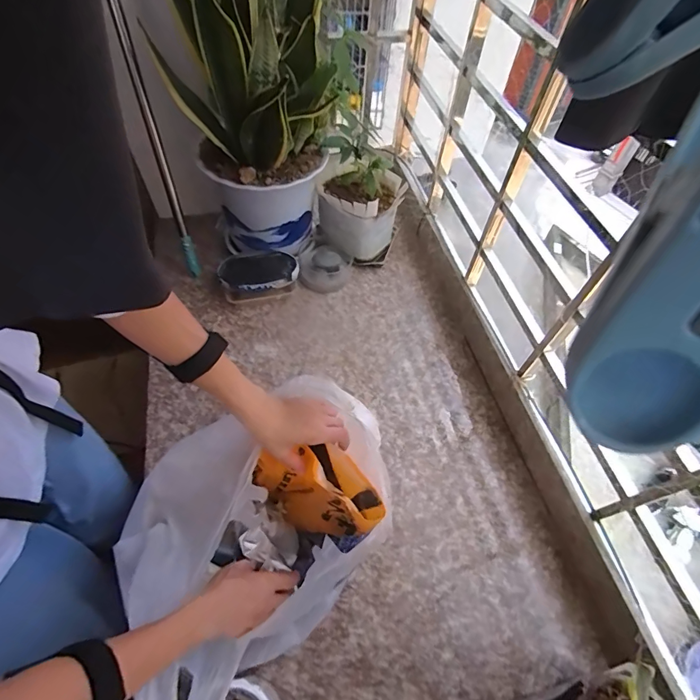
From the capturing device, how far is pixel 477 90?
2.494 ft

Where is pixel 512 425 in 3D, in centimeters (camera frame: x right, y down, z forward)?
(31.7, 14.7, 78.6)

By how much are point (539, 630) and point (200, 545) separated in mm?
522

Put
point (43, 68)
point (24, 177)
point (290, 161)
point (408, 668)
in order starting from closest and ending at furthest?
1. point (43, 68)
2. point (24, 177)
3. point (408, 668)
4. point (290, 161)

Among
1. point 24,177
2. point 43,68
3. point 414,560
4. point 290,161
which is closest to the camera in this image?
point 43,68

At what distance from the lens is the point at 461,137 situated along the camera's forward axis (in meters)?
0.845

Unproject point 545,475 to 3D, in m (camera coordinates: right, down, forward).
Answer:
(0.342, 0.221, 0.706)

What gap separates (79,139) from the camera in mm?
172

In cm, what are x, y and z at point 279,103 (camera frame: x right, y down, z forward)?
(-12.0, -41.7, 68.0)

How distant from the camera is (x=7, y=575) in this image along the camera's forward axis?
50.5 cm

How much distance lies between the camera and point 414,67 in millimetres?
958

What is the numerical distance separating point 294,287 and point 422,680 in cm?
76.6

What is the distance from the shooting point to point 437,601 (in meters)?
0.635

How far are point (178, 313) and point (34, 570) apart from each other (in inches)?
16.86

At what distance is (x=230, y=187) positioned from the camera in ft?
2.710

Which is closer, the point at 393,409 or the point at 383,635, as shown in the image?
the point at 383,635

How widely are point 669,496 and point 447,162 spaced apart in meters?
0.760

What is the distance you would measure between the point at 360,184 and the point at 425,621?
87.1 cm

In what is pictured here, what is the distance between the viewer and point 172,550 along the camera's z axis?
19.60 inches

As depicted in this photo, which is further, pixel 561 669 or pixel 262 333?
pixel 262 333

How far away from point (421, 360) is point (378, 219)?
335 mm

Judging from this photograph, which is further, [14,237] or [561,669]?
[561,669]

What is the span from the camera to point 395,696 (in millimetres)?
565
